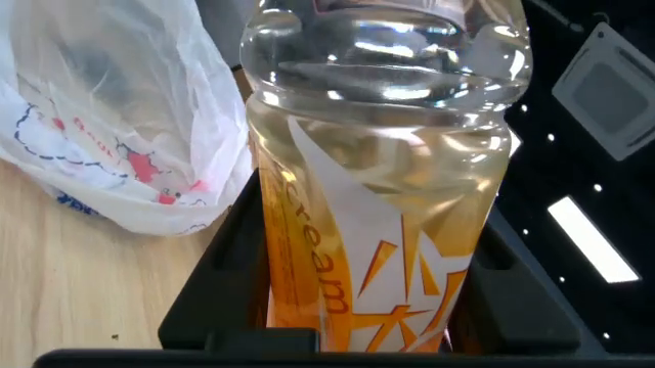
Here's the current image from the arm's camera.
<question>Where along the depth axis is the shopping bag located at [113, 122], counting from the camera?</question>
<answer>roughly 16.5 inches</answer>
<question>Need depth of the spot at [112, 269] from the camera.</question>
<answer>roughly 11.5 inches</answer>
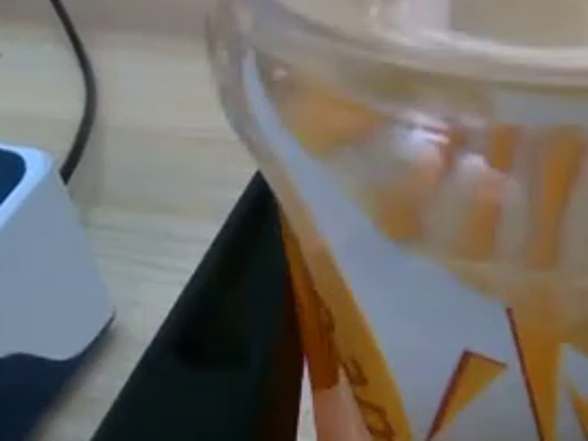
<question>Where along the depth axis is the spot at [71, 33], counting from the camera?</question>
<answer>roughly 17.1 inches</answer>
<question>Need depth of the spot at [112, 332] from the camera.</question>
<answer>roughly 10.1 inches</answer>
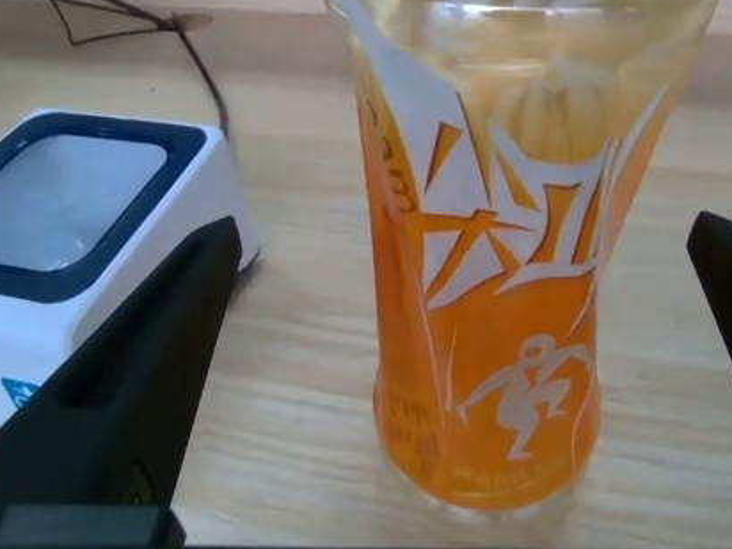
<question>Where along the depth axis is the scanner located at [47, 258], counting from the camera?</question>
<answer>roughly 8.1 inches</answer>
<question>Need depth of the spot at [178, 402] from the camera.</question>
<answer>roughly 3.8 inches</answer>
